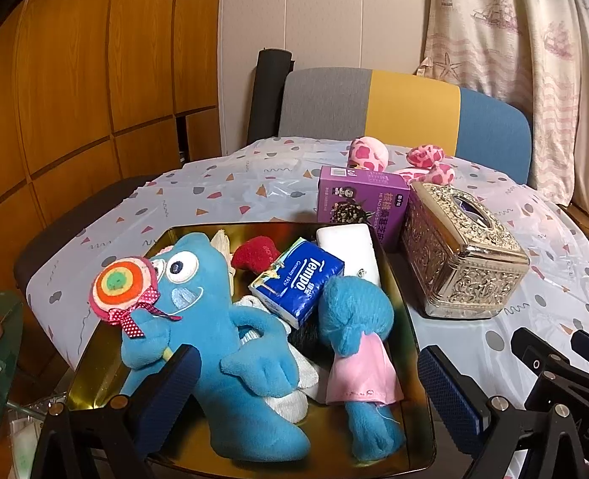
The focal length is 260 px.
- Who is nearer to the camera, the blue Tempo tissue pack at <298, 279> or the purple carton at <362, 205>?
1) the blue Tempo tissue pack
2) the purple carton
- 1
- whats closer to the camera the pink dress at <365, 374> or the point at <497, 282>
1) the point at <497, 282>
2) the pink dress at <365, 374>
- 2
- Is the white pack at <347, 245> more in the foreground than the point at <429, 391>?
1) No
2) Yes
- 1
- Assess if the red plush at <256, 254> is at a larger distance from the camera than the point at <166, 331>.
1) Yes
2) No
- 1
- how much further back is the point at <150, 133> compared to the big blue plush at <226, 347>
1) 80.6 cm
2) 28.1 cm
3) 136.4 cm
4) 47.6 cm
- 1
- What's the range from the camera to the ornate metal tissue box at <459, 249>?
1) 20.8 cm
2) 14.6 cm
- 1
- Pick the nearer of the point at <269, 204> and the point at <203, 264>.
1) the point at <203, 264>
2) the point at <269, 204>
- 1
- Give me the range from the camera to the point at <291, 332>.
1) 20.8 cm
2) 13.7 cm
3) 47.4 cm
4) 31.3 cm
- 1
